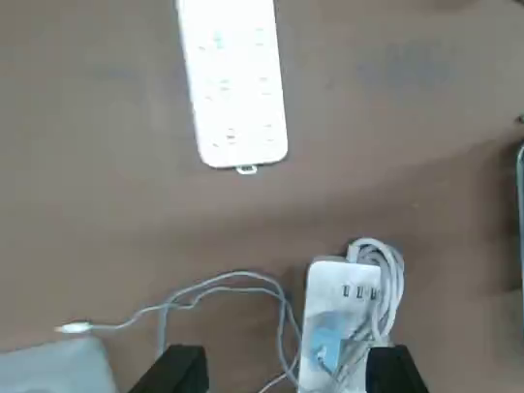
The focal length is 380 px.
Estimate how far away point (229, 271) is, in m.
0.392
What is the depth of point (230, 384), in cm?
41.7
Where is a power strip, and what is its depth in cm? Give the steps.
Position in the image: (229, 36)
Opposite edges: (189, 89), (281, 80)
Apparent size = sqrt((281 - 189)^2 + (89 - 80)^2) = 92 px
True size: about 8.3 cm
Depth = focal length * true size / apparent size = 380 * 8.3 / 92 = 34.3 cm
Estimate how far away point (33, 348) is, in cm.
36.4
